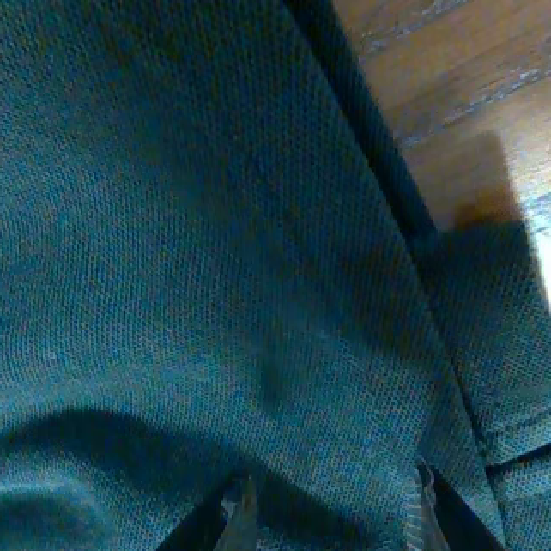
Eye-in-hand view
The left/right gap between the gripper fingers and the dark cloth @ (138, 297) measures 3.4 centimeters to the left.
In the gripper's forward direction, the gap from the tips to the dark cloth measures 1.6 centimeters.
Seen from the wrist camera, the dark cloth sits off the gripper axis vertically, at 3.3 centimeters up.
